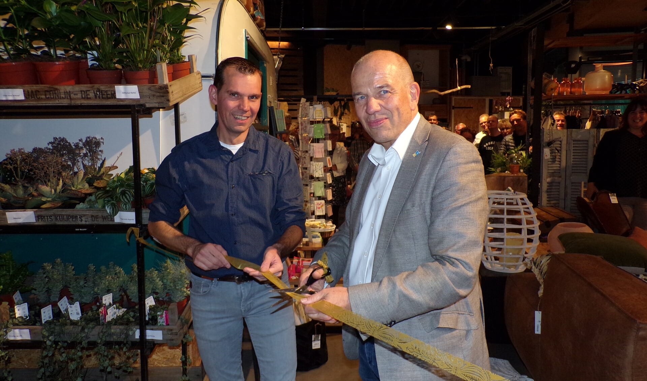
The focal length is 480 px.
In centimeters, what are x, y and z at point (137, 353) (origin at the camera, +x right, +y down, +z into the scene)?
(-112, 99, 288)

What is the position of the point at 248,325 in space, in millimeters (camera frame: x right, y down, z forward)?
(-353, 639, 2250)

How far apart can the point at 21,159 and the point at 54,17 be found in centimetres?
100

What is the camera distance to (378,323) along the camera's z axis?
1.37 m

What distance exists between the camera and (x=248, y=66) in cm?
219

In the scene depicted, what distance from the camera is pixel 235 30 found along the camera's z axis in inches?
142

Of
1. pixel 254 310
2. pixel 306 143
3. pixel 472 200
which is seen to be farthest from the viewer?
pixel 306 143

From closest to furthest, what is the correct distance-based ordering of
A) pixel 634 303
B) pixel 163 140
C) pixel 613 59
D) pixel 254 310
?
pixel 634 303, pixel 254 310, pixel 163 140, pixel 613 59

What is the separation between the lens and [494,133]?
7.52 m

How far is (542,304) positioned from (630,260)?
1.65 ft

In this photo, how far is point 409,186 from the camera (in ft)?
4.91

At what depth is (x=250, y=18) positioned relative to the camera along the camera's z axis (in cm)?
422

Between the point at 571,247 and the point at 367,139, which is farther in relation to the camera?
the point at 367,139

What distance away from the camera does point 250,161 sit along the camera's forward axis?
2258 mm

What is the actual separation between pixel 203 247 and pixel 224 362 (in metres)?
0.59

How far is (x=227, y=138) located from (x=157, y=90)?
43 cm

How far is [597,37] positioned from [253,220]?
569cm

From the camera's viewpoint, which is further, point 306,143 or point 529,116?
point 529,116

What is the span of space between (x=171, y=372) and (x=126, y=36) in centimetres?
197

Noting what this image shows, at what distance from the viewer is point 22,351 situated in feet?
10.1

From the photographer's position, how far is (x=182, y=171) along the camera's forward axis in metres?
2.26

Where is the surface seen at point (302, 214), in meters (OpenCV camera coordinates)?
(-0.11, 0.12, 2.36)
